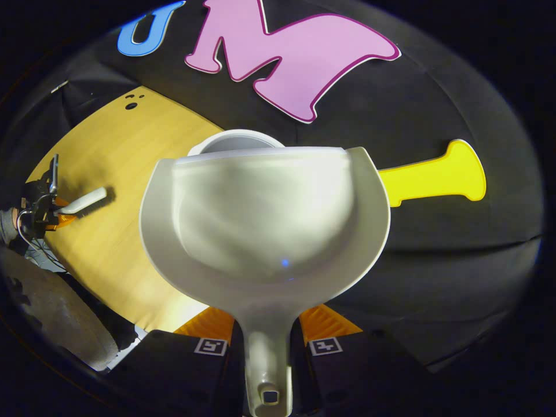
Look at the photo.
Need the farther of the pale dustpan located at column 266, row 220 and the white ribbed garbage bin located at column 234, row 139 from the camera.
The white ribbed garbage bin is the more distant one.
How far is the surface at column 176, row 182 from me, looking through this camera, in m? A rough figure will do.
Estimated at 0.16 meters.
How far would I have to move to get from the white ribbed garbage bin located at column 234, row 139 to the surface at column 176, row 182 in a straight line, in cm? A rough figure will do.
I get 22 centimeters.
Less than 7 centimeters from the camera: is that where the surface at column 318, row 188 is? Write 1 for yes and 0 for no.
0
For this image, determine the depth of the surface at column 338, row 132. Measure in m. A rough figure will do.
Roughly 0.33 meters from the viewpoint.
